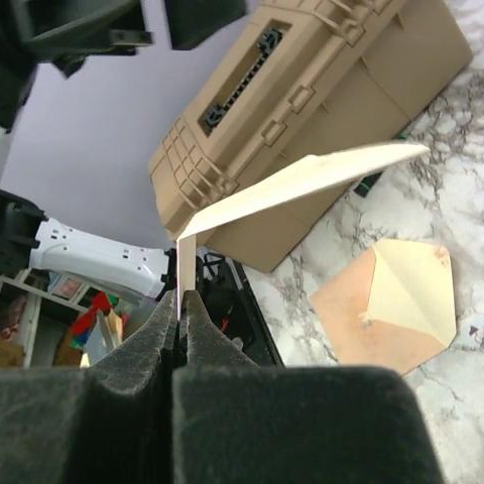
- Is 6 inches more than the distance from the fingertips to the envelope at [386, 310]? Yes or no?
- no
